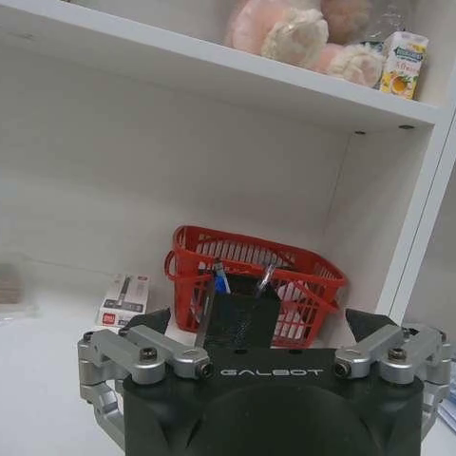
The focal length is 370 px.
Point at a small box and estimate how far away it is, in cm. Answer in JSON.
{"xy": [125, 299], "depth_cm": 47.6}
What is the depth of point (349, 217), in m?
0.535
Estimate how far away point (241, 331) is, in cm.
36.2
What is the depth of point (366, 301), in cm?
44.1
